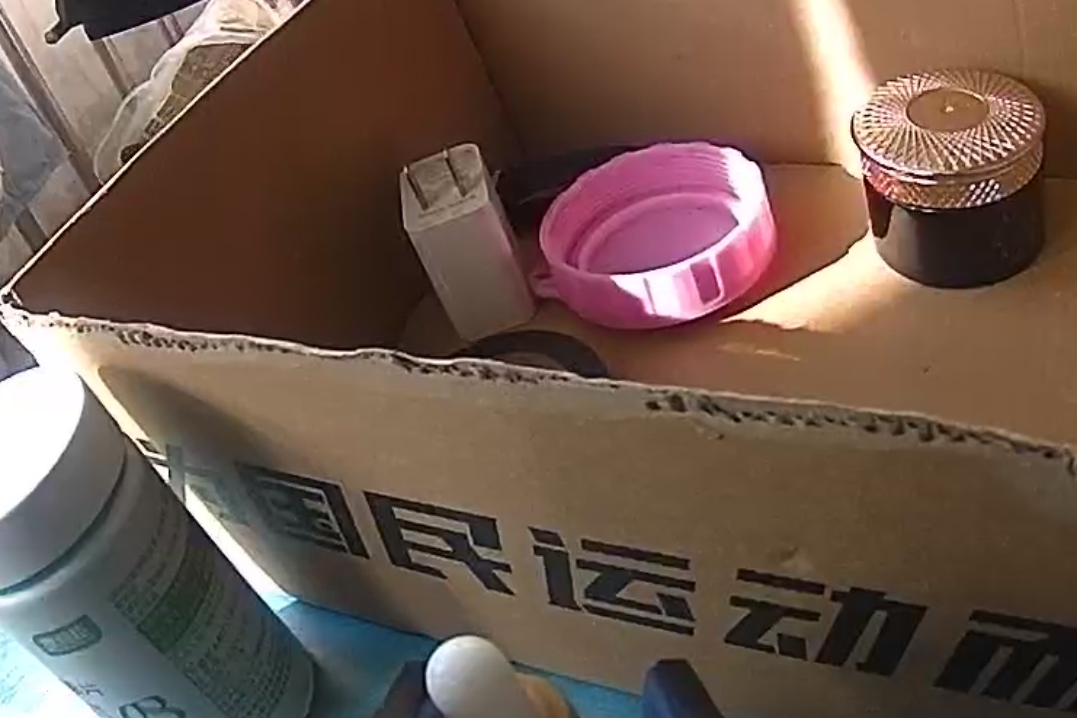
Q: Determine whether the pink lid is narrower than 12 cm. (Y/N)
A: Y
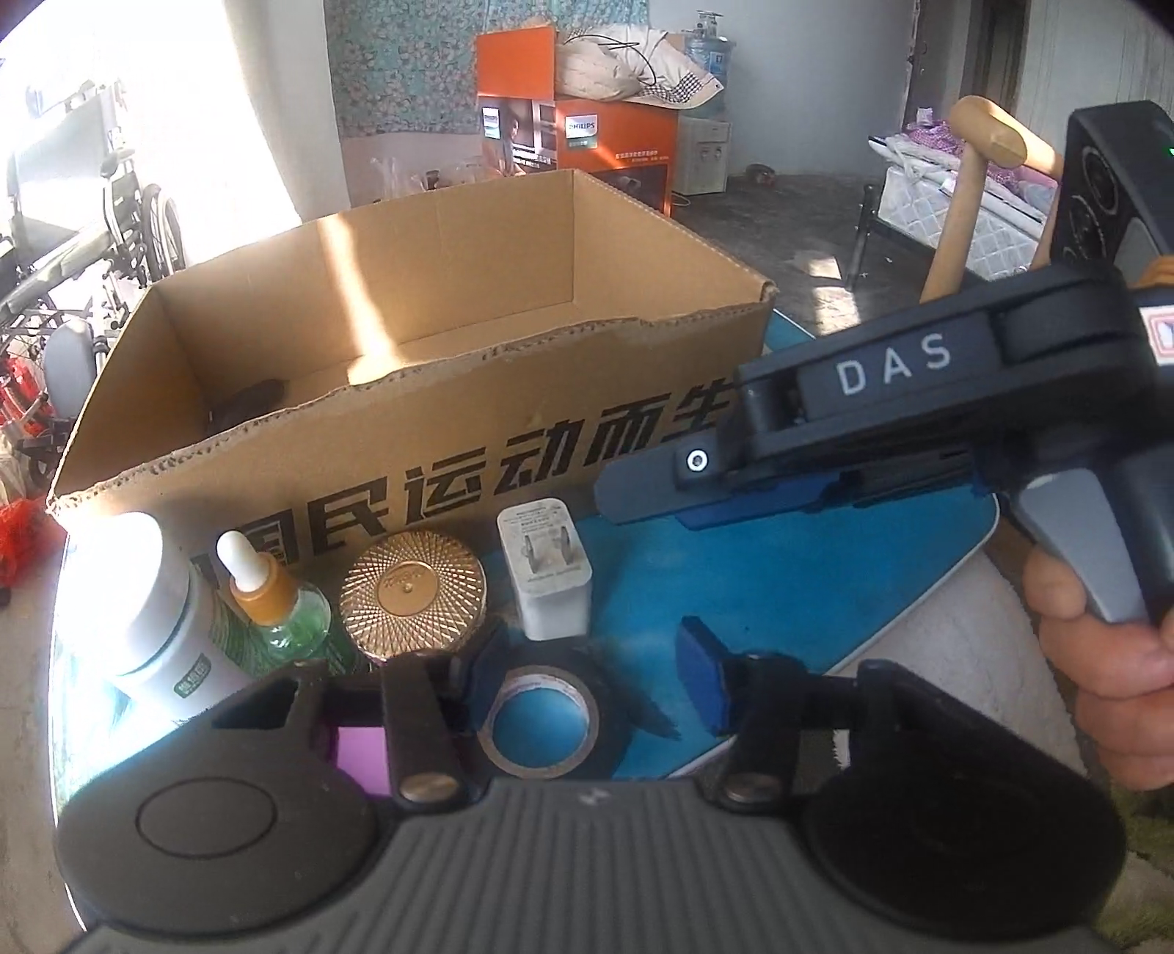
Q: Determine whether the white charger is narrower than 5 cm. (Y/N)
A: Y
